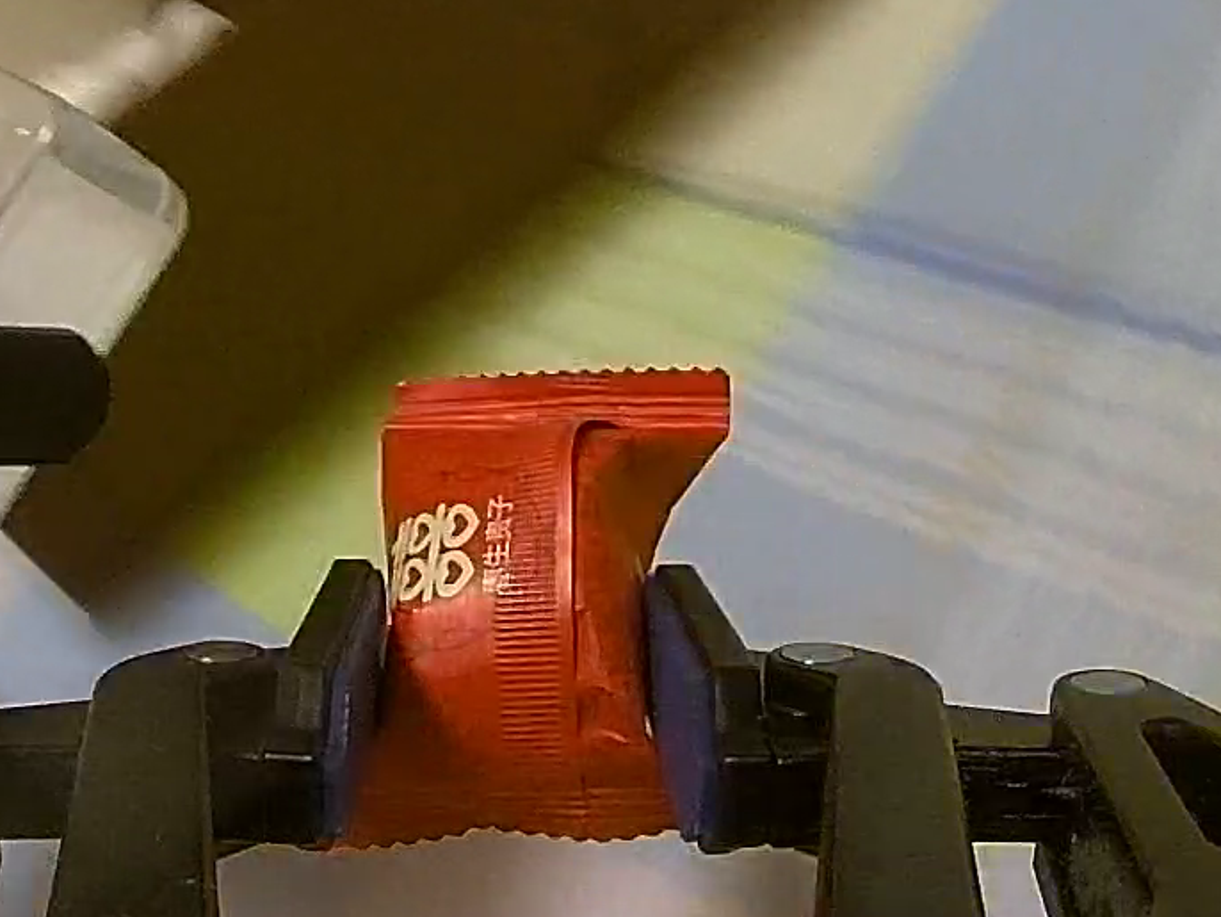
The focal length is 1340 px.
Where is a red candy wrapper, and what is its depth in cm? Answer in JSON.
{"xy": [531, 495], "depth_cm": 13.0}
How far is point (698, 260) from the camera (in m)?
0.371
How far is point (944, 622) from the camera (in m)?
0.275
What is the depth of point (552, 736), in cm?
12.1
